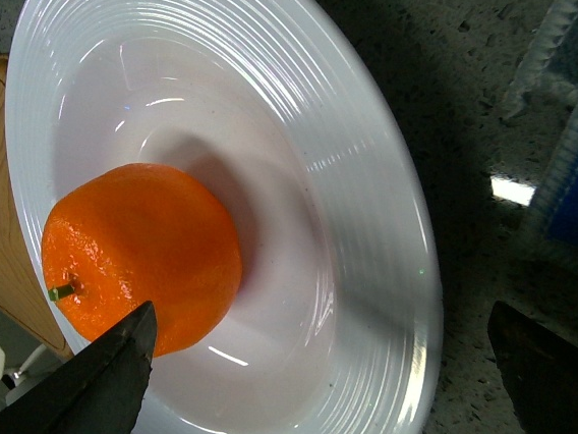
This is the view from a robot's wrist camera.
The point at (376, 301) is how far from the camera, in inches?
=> Its depth is about 4.0 inches.
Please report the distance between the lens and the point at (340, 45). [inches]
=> The point at (340, 45) sits about 3.4 inches away.
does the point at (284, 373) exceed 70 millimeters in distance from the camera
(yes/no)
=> yes
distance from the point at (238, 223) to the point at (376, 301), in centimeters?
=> About 7.4 centimeters.
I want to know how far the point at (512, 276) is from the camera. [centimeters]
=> That's 11.2 centimeters.
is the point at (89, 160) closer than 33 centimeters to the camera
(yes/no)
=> yes
